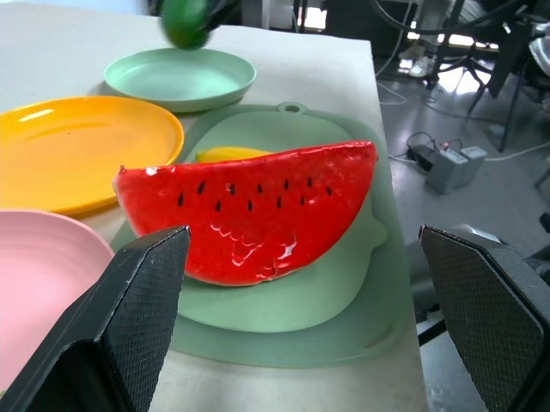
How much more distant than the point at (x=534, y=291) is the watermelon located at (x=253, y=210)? 13.5 cm
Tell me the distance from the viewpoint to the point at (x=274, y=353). 18.5 cm
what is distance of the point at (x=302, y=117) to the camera 40.0 cm
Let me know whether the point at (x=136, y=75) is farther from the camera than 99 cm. No
